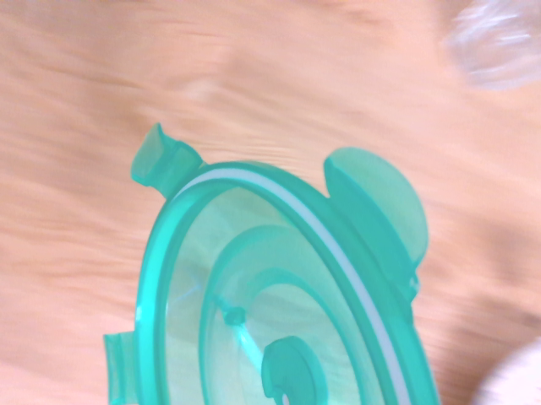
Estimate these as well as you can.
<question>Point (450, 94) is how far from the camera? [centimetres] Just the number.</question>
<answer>43.4</answer>
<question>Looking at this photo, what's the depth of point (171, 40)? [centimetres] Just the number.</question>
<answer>37.3</answer>
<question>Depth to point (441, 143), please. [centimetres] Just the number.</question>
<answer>43.1</answer>
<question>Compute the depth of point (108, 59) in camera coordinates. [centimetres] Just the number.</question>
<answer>36.1</answer>
